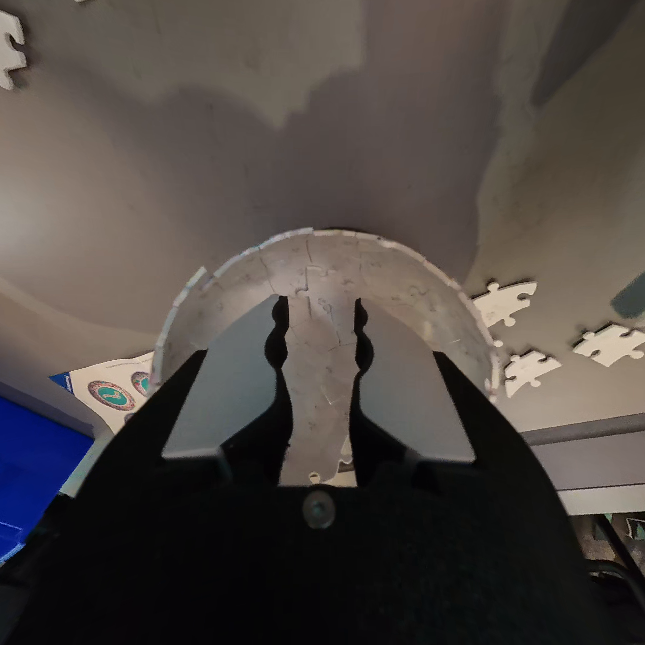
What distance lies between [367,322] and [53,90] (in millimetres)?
180

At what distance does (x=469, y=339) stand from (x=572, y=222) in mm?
96

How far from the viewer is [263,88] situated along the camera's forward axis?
117 millimetres

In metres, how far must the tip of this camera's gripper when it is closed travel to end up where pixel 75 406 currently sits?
0.32

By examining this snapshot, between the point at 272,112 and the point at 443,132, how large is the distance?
77 millimetres

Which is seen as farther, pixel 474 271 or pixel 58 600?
pixel 474 271

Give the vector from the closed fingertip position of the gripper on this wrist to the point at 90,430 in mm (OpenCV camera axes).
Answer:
(-275, 138, 178)

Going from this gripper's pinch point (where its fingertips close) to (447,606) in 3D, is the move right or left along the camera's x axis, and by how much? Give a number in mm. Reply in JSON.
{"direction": "right", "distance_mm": 19}

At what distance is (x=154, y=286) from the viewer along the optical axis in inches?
7.33

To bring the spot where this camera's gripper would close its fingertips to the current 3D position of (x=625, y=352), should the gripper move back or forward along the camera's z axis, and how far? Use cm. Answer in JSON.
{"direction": "forward", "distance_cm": 2.7}

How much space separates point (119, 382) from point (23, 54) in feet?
0.76

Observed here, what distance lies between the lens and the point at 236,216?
15.2 cm

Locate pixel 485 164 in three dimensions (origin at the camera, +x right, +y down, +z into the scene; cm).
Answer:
(7.5, -7.3, 12.4)

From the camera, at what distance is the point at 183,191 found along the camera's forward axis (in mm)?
147

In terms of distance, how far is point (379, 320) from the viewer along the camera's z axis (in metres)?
0.11

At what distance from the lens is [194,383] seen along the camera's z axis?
0.08 m

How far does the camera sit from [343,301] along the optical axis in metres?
0.16

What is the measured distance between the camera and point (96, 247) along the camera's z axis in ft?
0.57

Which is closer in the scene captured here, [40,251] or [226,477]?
[226,477]

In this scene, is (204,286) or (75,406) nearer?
(204,286)

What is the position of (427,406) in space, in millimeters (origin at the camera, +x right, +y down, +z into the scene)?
(28, 23, 73)

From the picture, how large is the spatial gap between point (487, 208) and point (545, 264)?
49 mm

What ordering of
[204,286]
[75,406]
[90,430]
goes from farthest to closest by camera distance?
[90,430] → [75,406] → [204,286]

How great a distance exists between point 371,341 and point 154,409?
0.07 metres

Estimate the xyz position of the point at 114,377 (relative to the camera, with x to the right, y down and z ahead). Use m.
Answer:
(-0.194, 0.051, 0.253)

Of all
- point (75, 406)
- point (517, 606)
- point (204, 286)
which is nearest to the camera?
point (517, 606)

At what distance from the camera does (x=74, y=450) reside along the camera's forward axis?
1.030ft
